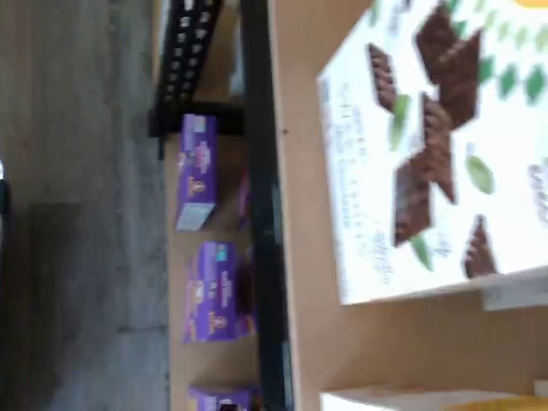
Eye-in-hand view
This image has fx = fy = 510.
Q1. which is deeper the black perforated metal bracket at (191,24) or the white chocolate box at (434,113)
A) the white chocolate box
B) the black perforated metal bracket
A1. B

